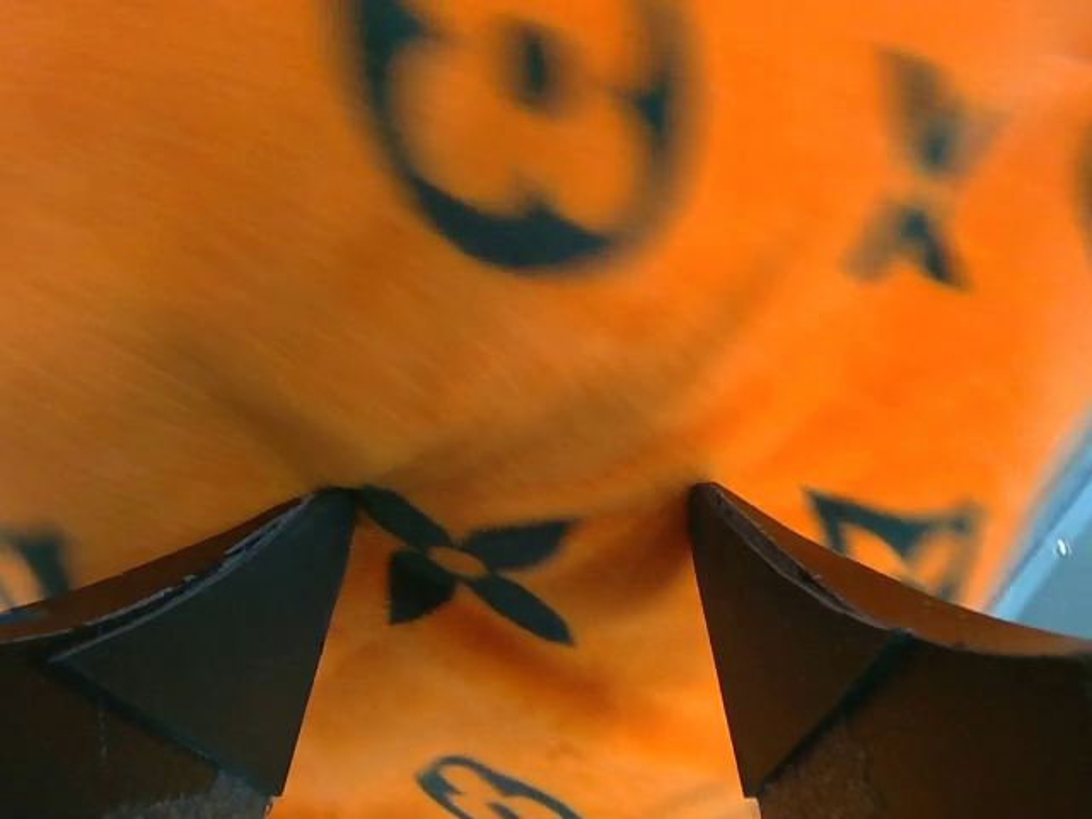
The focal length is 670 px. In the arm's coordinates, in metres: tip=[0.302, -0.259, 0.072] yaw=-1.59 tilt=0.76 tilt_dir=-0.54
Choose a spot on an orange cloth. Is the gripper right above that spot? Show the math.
Orange cloth: pixel (514, 265)
Going straight down, the gripper lands at: (522, 496)
Gap right in the image ≈ -0.006 m
Gap up in the image ≈ 0.051 m
Image right, in the arm's axes = (cos(yaw), sin(yaw)) = (cos(-1.59), sin(-1.59)) = (-0.019, -1.000)
Image up, in the arm's axes = (-sin(yaw), cos(yaw)) = (1.000, -0.019)
Move = gap right × image right + gap up × image up = -0.006 × (-0.019, -1.000) + 0.051 × (1.000, -0.019) = (0.051, 0.005) m
Target = tip + move = (0.302, -0.259) + (0.051, 0.005) = (0.353, -0.254) m
Distance to move = √(0.051² + 0.005²) = 0.051 m
Lined up (within 0.02 m)? 0.051 ≥ 0.02, so no
